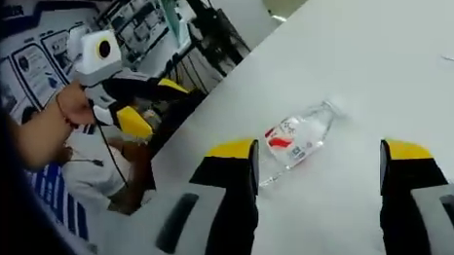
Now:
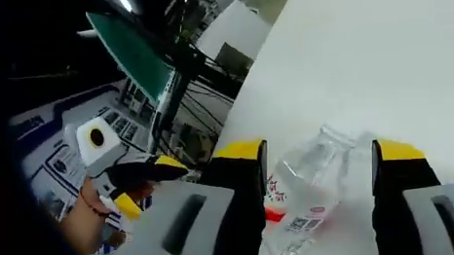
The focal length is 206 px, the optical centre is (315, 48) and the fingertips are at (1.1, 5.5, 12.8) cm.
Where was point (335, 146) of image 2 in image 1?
[331, 111]
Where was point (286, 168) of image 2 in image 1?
[299, 116]
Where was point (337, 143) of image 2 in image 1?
[331, 112]
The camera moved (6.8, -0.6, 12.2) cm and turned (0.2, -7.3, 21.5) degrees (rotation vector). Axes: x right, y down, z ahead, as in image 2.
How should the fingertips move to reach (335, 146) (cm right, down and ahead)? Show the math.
In image 1: (331, 111)
Lens distortion: too large to triangulate
Depth ≈ 13.9 cm
Right of the camera ≈ 1.5 cm
Down from the camera ≈ 7.3 cm
From the fingertips = (right, down, depth) - fingertips = (1.5, 7.3, 13.9) - (1.1, 5.5, 12.8) = (0.4, 1.8, 1.1) cm
Between the fingers? maybe
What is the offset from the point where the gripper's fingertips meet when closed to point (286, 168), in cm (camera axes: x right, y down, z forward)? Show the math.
In image 1: (299, 116)
Lens distortion: too large to triangulate
Depth ≈ 13.9 cm
Right of the camera ≈ -2.2 cm
Down from the camera ≈ 9.4 cm
From the fingertips = (right, down, depth) - fingertips = (-2.2, 9.4, 13.9) - (1.1, 5.5, 12.8) = (-3.3, 3.9, 1.1) cm
Between the fingers? no
